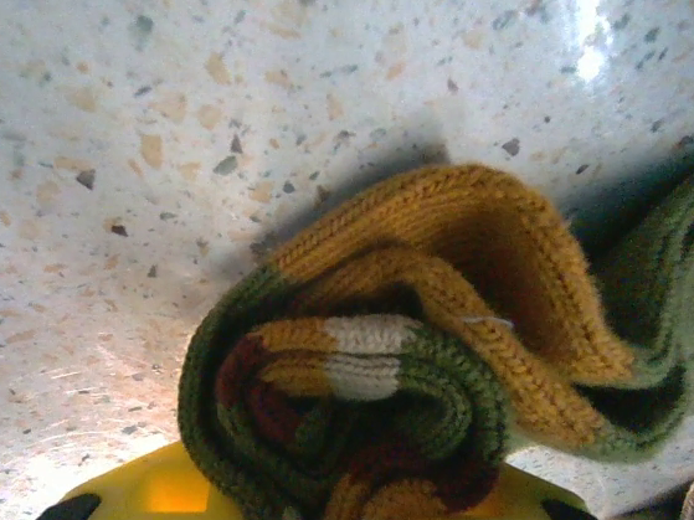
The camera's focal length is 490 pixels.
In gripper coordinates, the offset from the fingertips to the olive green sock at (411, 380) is 11 millimeters right, 34 millimeters up and 21 millimeters back.
